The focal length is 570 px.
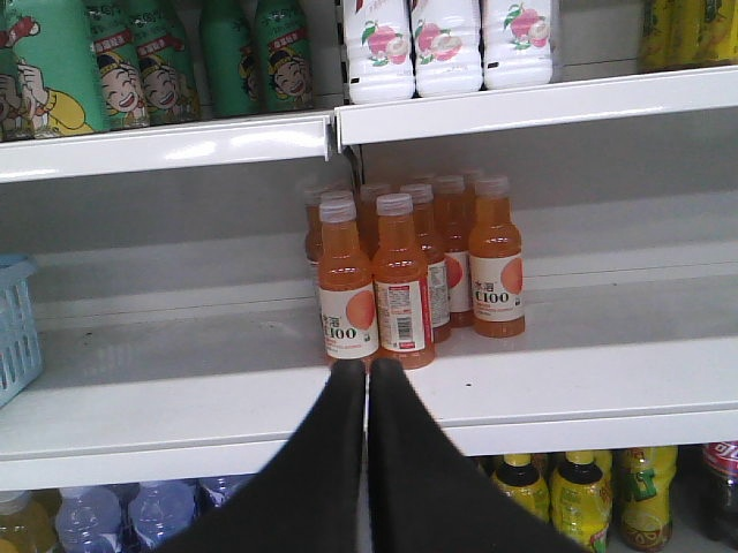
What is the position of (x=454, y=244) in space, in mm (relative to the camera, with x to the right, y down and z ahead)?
(112, -18, 721)

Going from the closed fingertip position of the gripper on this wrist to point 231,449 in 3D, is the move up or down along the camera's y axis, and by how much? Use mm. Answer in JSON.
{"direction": "down", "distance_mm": 154}

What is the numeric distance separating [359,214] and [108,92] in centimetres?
29.1

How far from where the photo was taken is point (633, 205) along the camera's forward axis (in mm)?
827

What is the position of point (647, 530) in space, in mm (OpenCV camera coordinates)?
(355, 342, 723)

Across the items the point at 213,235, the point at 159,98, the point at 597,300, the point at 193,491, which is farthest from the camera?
the point at 213,235

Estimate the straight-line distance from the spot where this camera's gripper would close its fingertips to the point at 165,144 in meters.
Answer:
0.401

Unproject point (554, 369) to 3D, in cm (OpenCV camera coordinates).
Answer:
(20.5, 12.0, 62.3)

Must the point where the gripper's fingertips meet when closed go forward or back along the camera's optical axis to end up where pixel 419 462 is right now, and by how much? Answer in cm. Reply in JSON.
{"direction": "back", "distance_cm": 4.2}

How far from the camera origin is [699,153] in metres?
0.804

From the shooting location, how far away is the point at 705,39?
605mm

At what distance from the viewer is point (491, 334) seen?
2.328ft

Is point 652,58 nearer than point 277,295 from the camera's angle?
Yes

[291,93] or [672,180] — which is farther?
[672,180]

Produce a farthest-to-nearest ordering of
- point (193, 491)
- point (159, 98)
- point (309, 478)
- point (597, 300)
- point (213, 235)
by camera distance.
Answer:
point (213, 235), point (597, 300), point (193, 491), point (159, 98), point (309, 478)

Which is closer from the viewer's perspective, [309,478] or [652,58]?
[309,478]

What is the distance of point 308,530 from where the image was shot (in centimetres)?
6.1

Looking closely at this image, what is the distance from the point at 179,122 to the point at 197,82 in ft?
0.385

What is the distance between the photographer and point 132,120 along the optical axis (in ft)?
1.924

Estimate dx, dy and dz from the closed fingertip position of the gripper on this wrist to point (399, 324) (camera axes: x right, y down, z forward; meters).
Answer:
(0.037, 0.043, 0.517)

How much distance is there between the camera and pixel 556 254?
2.784 ft

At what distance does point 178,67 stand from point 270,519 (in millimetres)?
712

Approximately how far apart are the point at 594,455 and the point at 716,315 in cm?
24.4

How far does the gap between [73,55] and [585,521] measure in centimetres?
69.6

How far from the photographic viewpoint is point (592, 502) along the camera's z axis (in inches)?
24.89

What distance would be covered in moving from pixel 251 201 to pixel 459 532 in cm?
81.4

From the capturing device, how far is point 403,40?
528 mm
